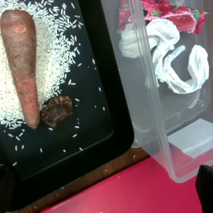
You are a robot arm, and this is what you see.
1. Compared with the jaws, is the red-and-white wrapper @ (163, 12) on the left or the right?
right
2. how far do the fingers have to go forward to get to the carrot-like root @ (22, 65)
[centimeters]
approximately 12.0 centimeters
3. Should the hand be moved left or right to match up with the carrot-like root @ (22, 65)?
left
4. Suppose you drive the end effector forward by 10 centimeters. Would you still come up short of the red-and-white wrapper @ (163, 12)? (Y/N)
Y
